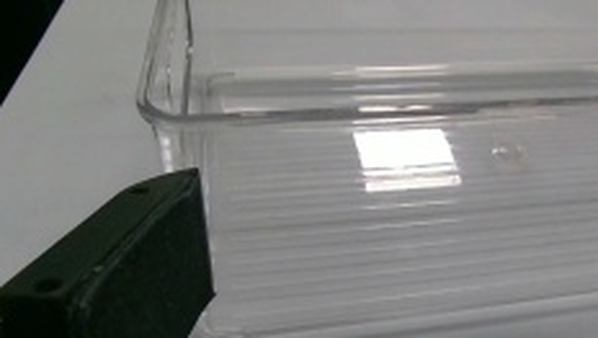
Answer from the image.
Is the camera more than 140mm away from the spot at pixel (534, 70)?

yes

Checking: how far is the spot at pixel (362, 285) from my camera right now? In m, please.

0.187m

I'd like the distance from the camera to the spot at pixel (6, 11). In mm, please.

1304mm

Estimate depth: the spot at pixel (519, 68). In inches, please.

11.9in

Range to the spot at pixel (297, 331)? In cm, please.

17.7cm

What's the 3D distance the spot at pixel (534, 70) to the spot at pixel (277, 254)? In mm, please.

194mm

